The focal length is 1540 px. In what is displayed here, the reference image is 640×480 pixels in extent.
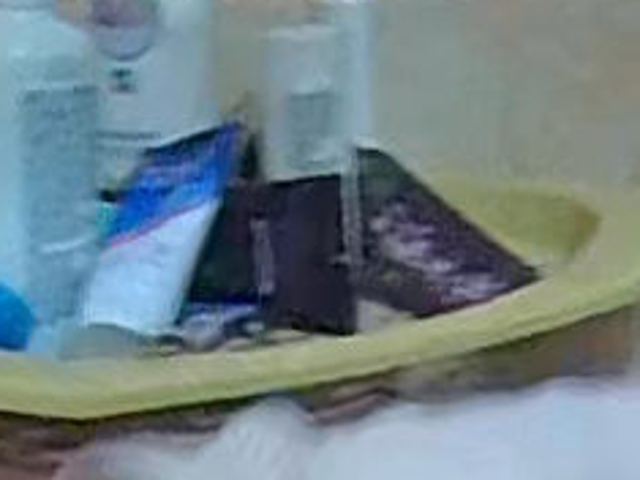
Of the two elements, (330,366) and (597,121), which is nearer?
(330,366)

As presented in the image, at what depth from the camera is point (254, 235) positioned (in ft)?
2.274

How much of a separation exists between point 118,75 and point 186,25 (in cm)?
4.0

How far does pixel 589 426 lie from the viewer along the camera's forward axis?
1.125ft

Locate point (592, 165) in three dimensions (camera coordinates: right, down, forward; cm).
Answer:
(15.7, -4.3, 91.0)

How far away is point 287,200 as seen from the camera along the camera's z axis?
0.678 meters

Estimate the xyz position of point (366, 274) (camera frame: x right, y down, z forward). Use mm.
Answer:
(21, 16, 713)

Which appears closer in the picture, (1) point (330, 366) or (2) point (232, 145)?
(1) point (330, 366)

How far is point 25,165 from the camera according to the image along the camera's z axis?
2.090 feet

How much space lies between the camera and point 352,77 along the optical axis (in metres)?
0.771

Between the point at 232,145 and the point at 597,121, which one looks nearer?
the point at 232,145

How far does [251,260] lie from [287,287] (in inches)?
0.92

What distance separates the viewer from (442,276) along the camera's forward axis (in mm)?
724

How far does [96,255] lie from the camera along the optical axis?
64.8cm

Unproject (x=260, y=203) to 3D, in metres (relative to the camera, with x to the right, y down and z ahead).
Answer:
(-0.026, -0.016, 0.680)

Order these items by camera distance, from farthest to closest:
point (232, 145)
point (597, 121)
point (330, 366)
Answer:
point (597, 121), point (232, 145), point (330, 366)

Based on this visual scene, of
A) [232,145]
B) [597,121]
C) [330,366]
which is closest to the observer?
[330,366]

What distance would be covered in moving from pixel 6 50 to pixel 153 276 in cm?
11.3

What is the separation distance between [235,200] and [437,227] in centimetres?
9.9

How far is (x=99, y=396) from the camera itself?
1.827 feet

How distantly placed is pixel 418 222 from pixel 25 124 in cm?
18.6

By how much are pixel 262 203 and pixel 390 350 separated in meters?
0.102

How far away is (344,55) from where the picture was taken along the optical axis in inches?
29.20
